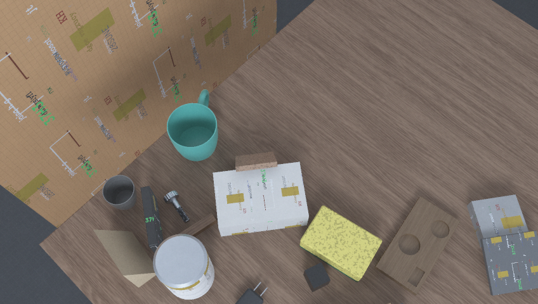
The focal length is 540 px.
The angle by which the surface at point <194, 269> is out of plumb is 90 degrees.
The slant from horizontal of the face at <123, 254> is 68 degrees.
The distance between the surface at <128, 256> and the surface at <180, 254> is 0.103 m.
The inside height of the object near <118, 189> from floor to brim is 0.047 m.
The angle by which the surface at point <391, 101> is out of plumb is 90 degrees.
